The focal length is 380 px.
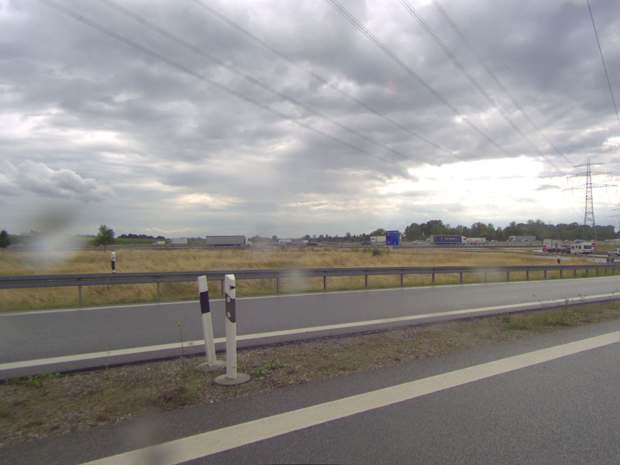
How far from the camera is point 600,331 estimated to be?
20.4 feet

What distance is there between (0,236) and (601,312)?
99758 mm

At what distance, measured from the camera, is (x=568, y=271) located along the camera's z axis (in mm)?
26002

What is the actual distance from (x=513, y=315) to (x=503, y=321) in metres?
1.15

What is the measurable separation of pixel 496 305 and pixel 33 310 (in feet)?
35.7

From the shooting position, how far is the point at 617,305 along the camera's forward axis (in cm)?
926

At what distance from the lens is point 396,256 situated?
141 feet

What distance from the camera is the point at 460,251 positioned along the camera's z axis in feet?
239

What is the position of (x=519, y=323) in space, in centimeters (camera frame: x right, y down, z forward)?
(384, 160, 702)

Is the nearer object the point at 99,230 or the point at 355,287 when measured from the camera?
the point at 355,287

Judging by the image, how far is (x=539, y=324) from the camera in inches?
270

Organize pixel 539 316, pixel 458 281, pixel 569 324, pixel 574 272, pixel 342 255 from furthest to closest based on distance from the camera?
pixel 342 255 > pixel 574 272 > pixel 458 281 > pixel 539 316 > pixel 569 324

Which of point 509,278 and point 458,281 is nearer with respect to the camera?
point 458,281

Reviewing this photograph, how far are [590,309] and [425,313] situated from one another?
3.74 m

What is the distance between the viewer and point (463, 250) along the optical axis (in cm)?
7224

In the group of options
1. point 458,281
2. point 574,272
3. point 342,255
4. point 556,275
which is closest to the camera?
point 458,281

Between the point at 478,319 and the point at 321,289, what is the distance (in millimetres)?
5978

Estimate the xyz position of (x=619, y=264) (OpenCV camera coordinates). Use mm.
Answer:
(26534, 2647, 32972)

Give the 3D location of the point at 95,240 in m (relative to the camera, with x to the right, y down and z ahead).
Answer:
(-43.99, 1.50, 77.89)

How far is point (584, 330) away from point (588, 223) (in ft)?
272

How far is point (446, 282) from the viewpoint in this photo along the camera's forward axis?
16.1 metres

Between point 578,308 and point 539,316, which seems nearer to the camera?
point 539,316

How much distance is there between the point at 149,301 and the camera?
10076mm
